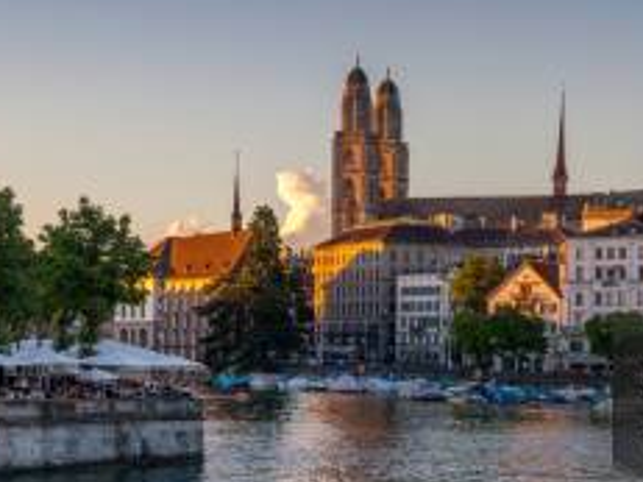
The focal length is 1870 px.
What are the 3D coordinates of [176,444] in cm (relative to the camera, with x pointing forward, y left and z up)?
(6805, 517, -730)

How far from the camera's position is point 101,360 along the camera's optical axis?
72761mm

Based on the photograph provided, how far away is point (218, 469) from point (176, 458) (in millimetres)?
1724

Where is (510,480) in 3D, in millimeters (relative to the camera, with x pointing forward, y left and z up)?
(63040, -6384, -8078)

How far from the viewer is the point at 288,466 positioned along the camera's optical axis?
68897mm

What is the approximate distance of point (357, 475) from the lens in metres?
65.3

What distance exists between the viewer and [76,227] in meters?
75.3

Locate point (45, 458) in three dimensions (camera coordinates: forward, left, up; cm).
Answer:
(6161, 889, -703)

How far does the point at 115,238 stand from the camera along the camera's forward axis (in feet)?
248

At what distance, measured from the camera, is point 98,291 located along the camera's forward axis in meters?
75.0

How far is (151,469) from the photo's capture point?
6579 centimetres

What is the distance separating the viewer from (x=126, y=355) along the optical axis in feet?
247

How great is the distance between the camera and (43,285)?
238 feet
